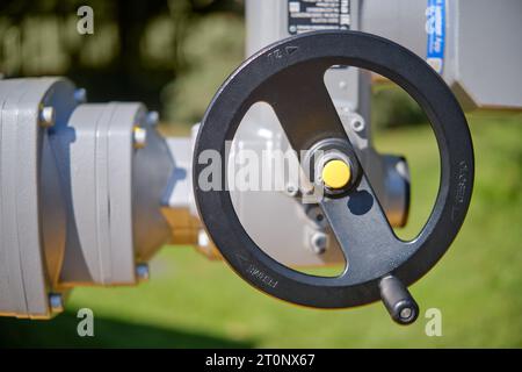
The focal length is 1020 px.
Looking through the camera, the spot at pixel <40, 126> is about 79.4 cm away.
The distance of the black handwheel near <359, 199> from the spot at pixel <364, 83> is about 13.5 cm.
The distance from the camera to the black handwheel is 74.4 cm.
From the viewpoint of this photo, the spot at pixel <307, 229> is 81.6 cm away.
Between the spot at pixel <307, 229> and the spot at pixel <447, 5>, the distance is 21.0 cm.
